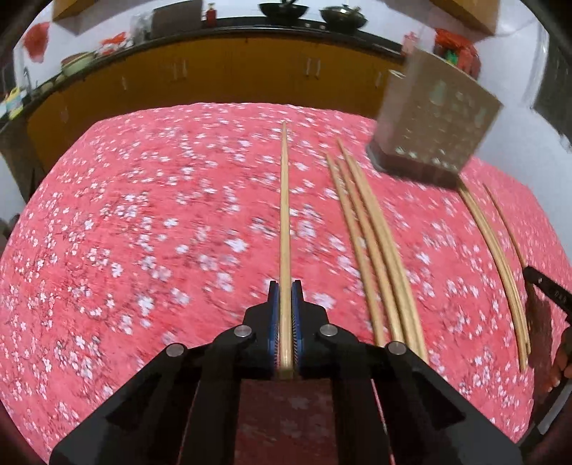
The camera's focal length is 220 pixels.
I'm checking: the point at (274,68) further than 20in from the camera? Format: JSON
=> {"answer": true}
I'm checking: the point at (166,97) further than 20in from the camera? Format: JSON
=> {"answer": true}
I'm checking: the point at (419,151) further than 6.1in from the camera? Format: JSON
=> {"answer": true}
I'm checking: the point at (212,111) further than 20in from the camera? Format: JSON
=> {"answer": false}
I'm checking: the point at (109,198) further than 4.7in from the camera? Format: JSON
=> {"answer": true}
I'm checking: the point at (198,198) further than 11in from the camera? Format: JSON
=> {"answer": false}
